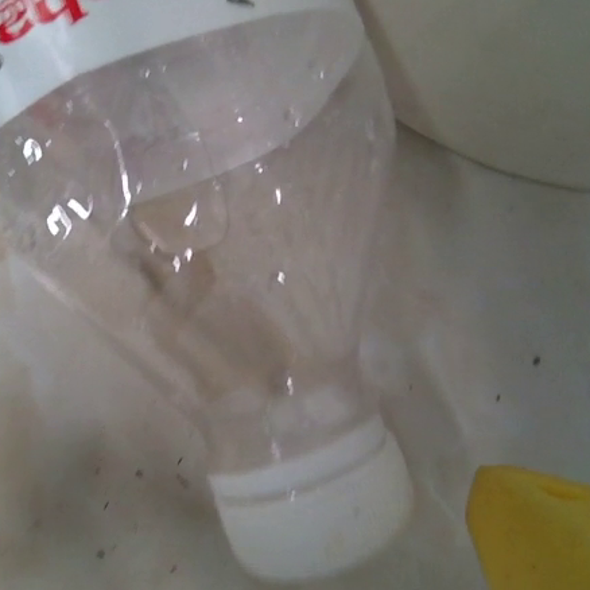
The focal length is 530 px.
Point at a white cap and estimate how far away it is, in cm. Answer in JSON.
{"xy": [307, 516], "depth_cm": 7.3}
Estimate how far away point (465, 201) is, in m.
0.13
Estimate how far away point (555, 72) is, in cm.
8.7
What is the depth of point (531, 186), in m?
0.13
